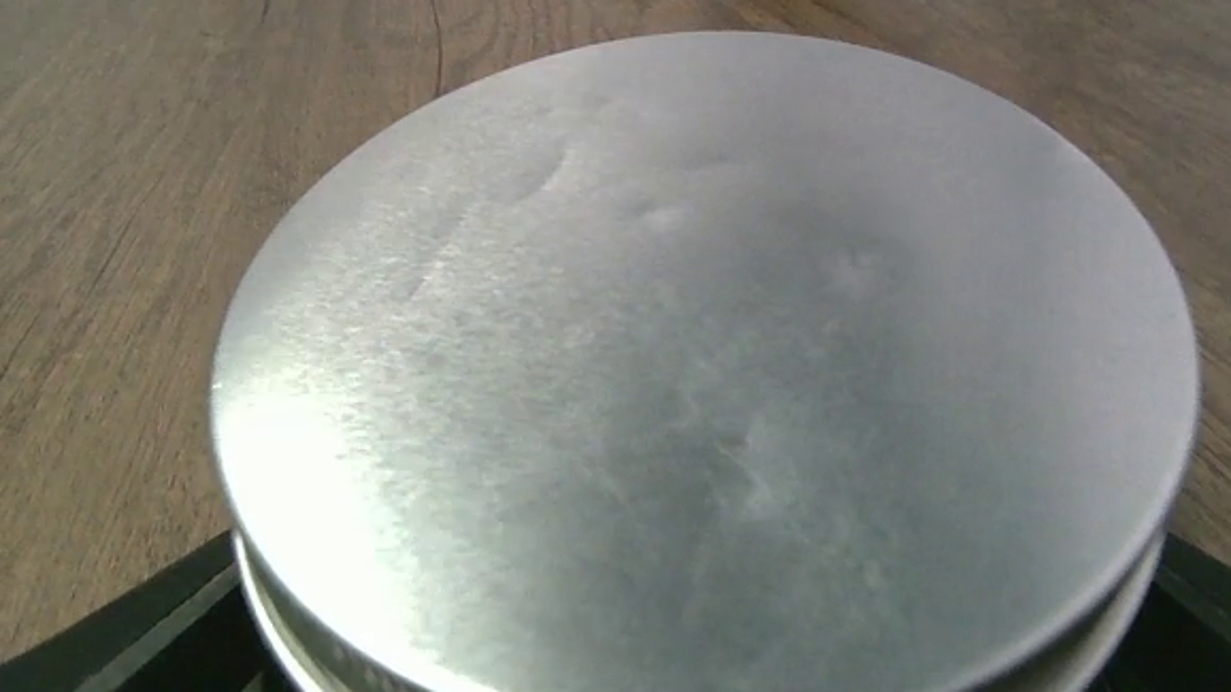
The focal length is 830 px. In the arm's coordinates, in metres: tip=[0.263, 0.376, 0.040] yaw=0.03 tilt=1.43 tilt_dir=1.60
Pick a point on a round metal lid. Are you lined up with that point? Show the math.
Round metal lid: at (697, 386)
Where the gripper would land if lowered straight down: (691, 531)
Gap right in the picture ≈ 0.000 m
Gap up in the picture ≈ -0.016 m (as if seen from straight overhead; perspective puts the point's pixel above the landing spot)
Picture right, in the arm's axes = (cos(yaw), sin(yaw)) = (cos(0.03), sin(0.03)) = (1.000, 0.030)
Picture up, in the arm's axes = (-sin(yaw), cos(yaw)) = (-0.030, 1.000)
Move = gap right × picture right + gap up × picture up = 0.000 × (1.000, 0.030) + (-0.016) × (-0.030, 1.000) = (0.000, -0.016) m
Goal = tip + move = (0.263, 0.376) + (0.000, -0.016) = (0.263, 0.360) m
Distance to move = √(0.000² + (-0.016)²) = 0.016 m
Lined up (within 0.02 m)? 0.016 < 0.02, so yes
